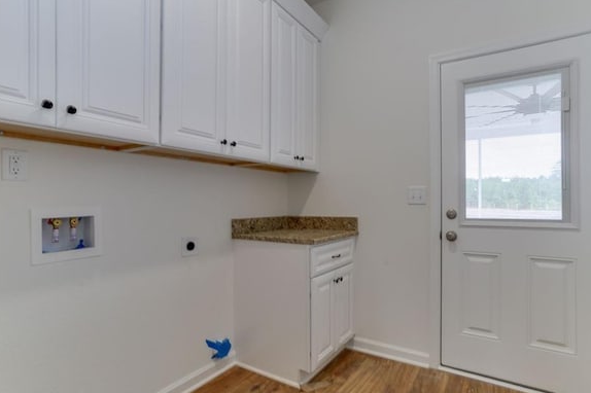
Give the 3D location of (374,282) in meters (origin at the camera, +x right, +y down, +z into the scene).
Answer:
(0.58, 0.64, 2.32)

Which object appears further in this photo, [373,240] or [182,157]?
[373,240]

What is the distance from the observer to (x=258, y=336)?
2.06m

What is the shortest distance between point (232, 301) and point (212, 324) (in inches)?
7.7

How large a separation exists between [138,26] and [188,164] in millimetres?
761

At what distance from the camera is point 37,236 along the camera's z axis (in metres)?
1.30

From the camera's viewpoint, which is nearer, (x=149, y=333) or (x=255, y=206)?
(x=149, y=333)

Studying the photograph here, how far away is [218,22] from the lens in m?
1.69

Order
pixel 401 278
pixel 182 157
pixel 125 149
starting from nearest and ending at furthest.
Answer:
1. pixel 125 149
2. pixel 182 157
3. pixel 401 278

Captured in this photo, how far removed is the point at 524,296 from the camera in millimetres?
1831

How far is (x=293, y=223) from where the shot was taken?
269cm

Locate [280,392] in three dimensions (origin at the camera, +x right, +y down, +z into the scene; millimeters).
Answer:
(-85, 1141, 1839)

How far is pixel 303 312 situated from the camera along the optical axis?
187 cm

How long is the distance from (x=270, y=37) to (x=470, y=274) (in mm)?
1971

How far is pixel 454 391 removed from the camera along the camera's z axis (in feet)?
5.96

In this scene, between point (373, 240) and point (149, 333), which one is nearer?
point (149, 333)

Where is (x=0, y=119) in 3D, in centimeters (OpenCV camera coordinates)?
(-89, -23, 99)

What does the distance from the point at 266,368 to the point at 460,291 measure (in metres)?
1.34

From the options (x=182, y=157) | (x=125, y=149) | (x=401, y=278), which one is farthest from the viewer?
(x=401, y=278)

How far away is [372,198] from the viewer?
2338 millimetres

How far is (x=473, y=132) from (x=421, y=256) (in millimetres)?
875

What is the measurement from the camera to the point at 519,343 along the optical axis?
1.84m

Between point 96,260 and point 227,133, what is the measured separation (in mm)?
873
